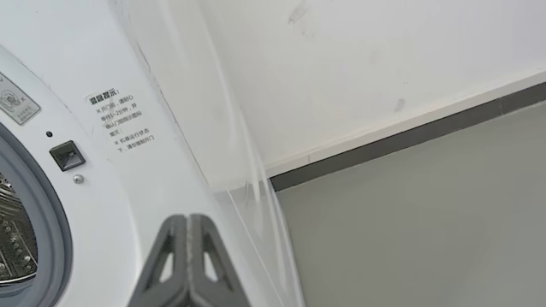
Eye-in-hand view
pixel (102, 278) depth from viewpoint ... 0.39 metres.
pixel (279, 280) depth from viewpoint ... 0.52 metres.
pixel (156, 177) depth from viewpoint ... 0.32 metres.
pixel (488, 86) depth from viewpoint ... 0.99 metres.
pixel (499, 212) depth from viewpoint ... 0.79 metres.
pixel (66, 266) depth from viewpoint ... 0.38 metres.
